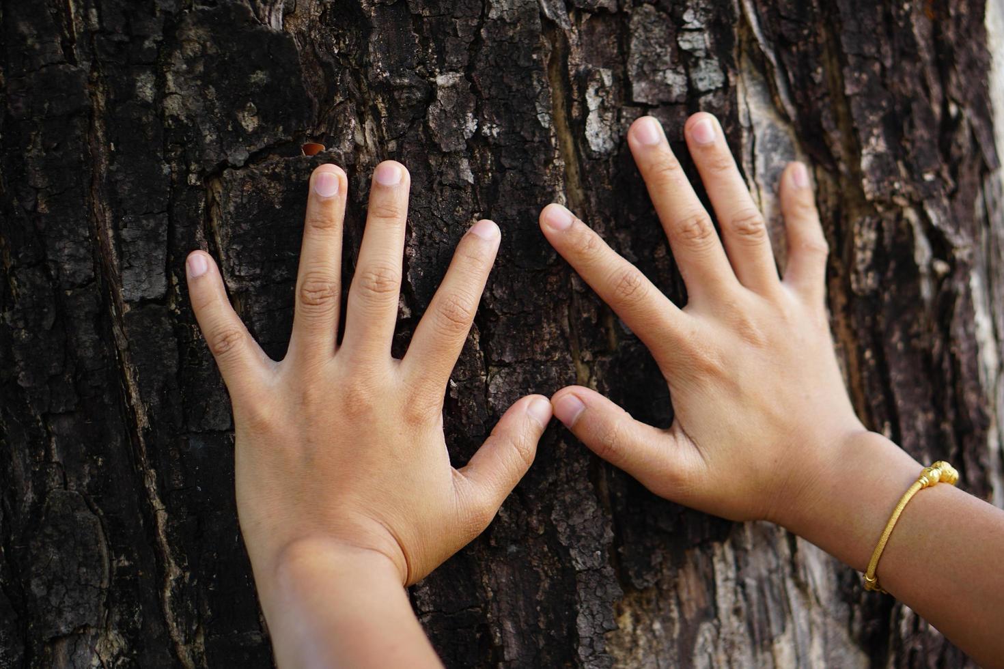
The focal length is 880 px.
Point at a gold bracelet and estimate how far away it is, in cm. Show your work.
Pixel: (918, 485)
Endpoints: (865, 589), (943, 461)
Apparent size = √((943 - 865)² + (589 - 461)²) = 150 px
Physical size ≈ 6.1 cm
Depth = focal length × physical size / apparent size = 880 × 6.1 / 150 = 35.8 cm
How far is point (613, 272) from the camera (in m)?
0.364
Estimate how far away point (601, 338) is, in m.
0.382
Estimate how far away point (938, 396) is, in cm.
43.8
